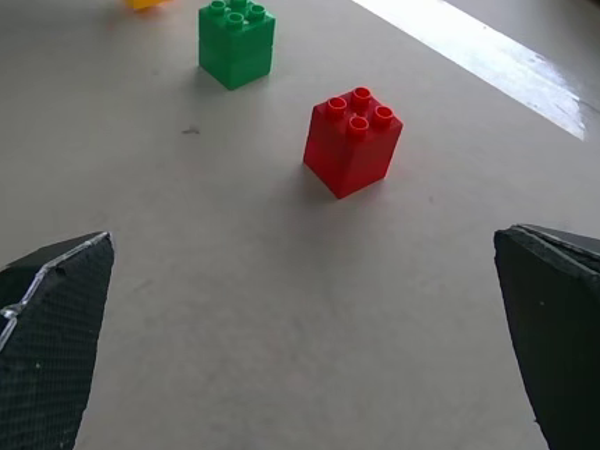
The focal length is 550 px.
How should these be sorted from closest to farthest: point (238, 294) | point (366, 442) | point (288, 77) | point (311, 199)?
1. point (366, 442)
2. point (238, 294)
3. point (311, 199)
4. point (288, 77)

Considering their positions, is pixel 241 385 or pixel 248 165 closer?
pixel 241 385

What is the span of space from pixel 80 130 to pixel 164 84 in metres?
0.056

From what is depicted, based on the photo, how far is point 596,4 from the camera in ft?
1.328

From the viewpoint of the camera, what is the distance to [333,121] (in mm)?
245

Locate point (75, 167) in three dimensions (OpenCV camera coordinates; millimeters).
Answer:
(-107, -27, 252)

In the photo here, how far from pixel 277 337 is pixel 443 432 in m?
0.067

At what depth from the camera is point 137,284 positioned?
0.219m

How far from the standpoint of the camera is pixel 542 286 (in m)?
0.086

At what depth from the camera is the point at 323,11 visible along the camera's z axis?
1.174 ft

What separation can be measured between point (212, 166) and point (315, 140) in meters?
0.052

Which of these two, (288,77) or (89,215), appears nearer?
(89,215)

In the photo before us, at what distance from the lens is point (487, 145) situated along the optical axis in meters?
0.296

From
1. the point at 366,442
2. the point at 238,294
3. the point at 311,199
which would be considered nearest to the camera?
the point at 366,442

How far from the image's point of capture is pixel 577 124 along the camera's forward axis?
0.317 meters

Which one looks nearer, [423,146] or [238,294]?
[238,294]

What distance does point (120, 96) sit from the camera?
286 mm

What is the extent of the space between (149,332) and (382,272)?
0.326ft

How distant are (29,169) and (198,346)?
12.2 centimetres

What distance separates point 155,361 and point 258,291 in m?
0.049

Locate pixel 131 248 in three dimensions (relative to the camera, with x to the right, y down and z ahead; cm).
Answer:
(-7.2, 1.0, 23.0)

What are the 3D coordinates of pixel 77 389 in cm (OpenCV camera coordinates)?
(-3.4, 2.5, 8.2)

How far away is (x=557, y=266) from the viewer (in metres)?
0.082
